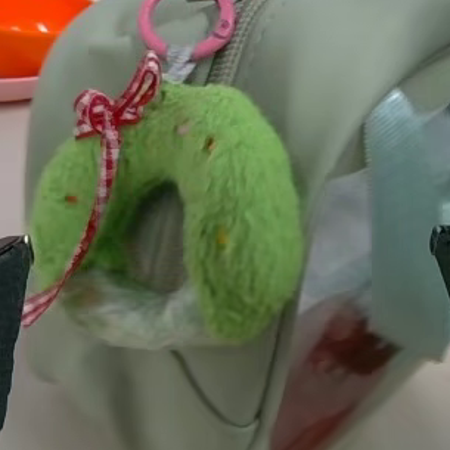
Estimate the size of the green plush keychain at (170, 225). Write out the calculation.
Real size: about 5.7 cm
Endpoints: (133, 346), (213, 86)
Size in pixels = sqrt((213 - 133)^2 + (346 - 86)^2) = 272 px
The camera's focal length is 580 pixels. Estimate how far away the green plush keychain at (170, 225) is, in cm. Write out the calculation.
Distance = focal length * real size / size in pixels = 580 * 5.7 / 272 = 12.2 cm
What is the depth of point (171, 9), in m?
0.149
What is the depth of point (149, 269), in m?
0.128
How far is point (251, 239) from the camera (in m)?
0.104
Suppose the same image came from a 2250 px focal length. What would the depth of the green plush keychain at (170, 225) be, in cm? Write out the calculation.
Distance = focal length * real size / size in pixels = 2250 * 5.7 / 272 = 47.2 cm
